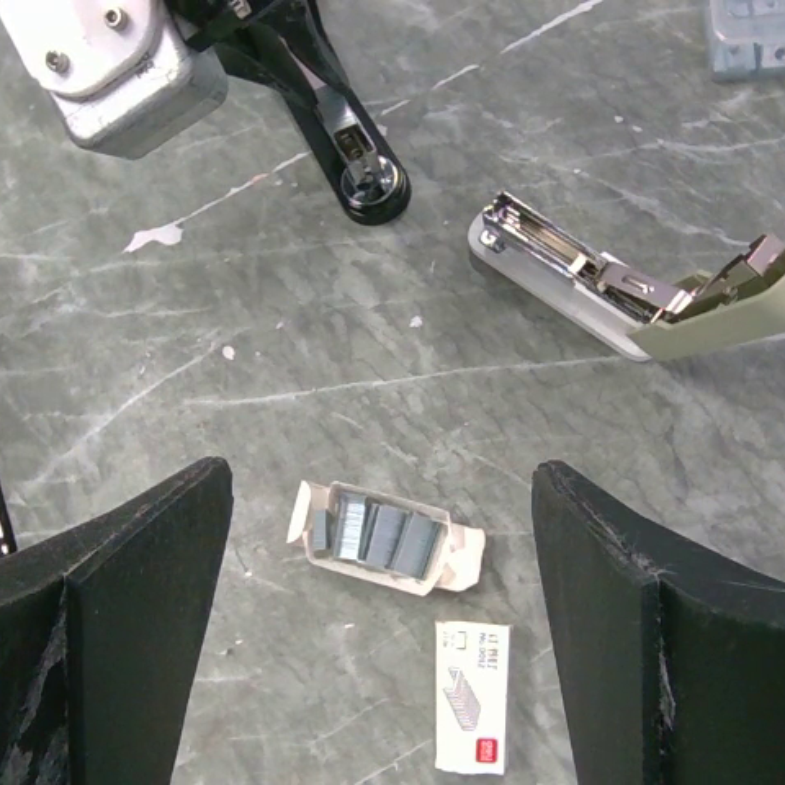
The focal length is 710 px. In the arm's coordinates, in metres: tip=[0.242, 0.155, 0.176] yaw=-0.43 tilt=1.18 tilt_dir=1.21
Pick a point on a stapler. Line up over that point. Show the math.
Stapler: at (661, 319)
Going straight down, the gripper lands at: (459, 547)
Offset right in the image ≈ 0.087 m
Offset up in the image ≈ 0.085 m
Image right, in the arm's axes = (cos(yaw), sin(yaw)) = (cos(-0.43), sin(-0.43)) = (0.909, -0.417)
Image up, in the arm's axes = (-sin(yaw), cos(yaw)) = (0.417, 0.909)
Move = offset right · image right + offset up · image up = 0.087 · (0.909, -0.417) + 0.085 · (0.417, 0.909) = (0.115, 0.041) m
Target = tip + move = (0.242, 0.155) + (0.115, 0.041) = (0.357, 0.196) m
Length of the move = √(0.115² + 0.041²) = 0.122 m
Lined up to begin with (within 0.02 m)? 0.122 ≥ 0.02, so no
